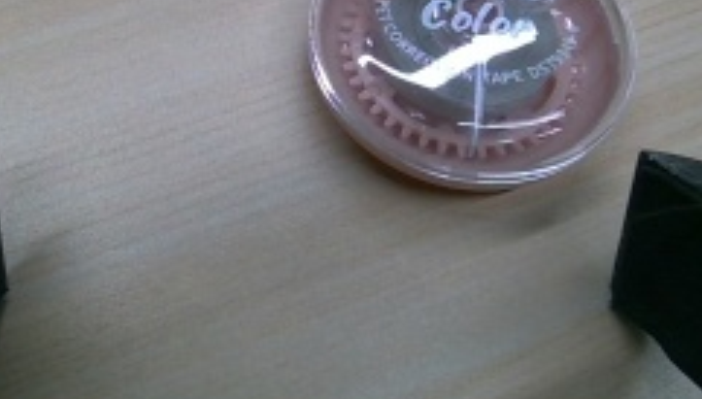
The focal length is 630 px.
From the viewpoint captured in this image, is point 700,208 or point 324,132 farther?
point 324,132

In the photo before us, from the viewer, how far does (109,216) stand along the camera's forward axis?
9.8 centimetres

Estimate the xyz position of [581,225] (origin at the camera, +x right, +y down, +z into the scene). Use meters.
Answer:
(0.036, 0.004, 0.108)

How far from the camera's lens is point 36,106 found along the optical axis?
0.339 feet

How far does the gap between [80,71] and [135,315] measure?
0.046m

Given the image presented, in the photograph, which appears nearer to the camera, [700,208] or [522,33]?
[700,208]

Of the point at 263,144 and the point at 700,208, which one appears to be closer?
the point at 700,208

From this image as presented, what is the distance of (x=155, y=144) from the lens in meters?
0.104

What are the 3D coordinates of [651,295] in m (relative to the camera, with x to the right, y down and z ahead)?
(0.037, 0.012, 0.087)

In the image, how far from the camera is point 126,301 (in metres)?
0.094

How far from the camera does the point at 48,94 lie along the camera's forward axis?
104 millimetres

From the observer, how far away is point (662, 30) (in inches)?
4.92

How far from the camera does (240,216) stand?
10.1 centimetres

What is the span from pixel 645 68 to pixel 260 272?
79 mm

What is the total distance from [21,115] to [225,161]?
37 millimetres

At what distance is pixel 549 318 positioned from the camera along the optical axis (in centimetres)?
10.2

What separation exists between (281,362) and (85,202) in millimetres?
40

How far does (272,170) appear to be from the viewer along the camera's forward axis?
4.12 inches

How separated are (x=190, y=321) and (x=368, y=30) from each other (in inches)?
2.13

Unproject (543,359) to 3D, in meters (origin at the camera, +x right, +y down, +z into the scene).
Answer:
(0.027, 0.023, 0.100)

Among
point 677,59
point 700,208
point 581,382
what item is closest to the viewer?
point 700,208

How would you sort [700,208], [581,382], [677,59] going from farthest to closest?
1. [677,59]
2. [581,382]
3. [700,208]
